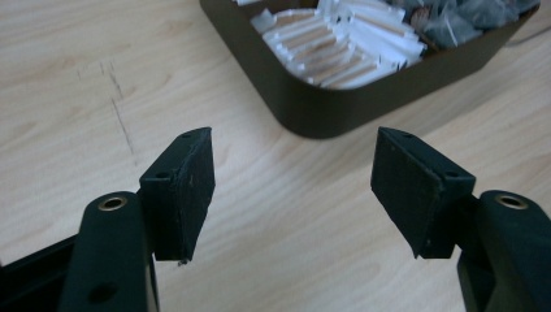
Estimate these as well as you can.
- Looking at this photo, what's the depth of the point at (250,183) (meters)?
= 0.22
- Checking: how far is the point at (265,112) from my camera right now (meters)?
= 0.25
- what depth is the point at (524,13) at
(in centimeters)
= 24
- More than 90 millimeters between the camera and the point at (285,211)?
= Yes
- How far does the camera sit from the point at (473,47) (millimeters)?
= 224
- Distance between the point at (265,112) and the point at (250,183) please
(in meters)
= 0.07
